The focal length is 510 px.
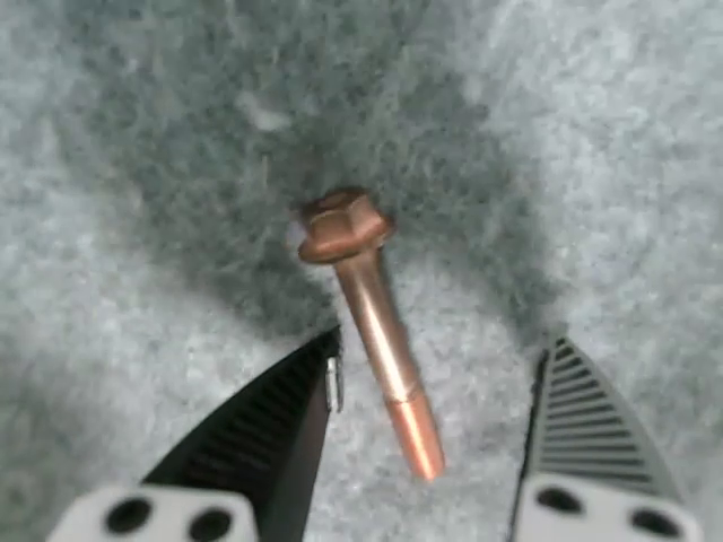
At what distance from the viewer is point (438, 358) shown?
0.126 m

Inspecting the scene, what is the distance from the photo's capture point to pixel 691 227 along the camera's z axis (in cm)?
12.6

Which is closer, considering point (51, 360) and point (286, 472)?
point (286, 472)

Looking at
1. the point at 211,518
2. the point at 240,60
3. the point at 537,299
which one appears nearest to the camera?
the point at 211,518

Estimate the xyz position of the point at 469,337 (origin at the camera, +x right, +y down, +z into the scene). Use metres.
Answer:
(0.027, 0.016, 0.126)

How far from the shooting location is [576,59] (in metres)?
0.111

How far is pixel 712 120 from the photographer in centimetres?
12.0

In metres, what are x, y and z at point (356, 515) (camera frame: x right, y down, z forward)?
(-0.001, 0.064, 0.134)

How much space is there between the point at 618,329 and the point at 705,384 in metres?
0.034

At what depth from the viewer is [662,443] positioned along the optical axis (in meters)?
0.143

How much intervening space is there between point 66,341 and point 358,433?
0.070 meters

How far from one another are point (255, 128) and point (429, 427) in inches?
3.18

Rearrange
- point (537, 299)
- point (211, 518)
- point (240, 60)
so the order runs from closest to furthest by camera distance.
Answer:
point (211, 518)
point (240, 60)
point (537, 299)

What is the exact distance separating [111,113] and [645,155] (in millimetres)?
117

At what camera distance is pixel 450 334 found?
125 mm

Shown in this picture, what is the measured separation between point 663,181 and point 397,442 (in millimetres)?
91

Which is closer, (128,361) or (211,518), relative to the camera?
(211,518)

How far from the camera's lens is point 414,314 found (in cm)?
12.2

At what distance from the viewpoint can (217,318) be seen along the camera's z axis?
115 millimetres

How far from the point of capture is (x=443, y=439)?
132 millimetres

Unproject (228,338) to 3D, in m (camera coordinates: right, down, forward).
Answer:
(-0.030, 0.015, 0.117)

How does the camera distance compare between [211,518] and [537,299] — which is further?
[537,299]

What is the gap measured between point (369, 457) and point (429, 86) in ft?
0.296
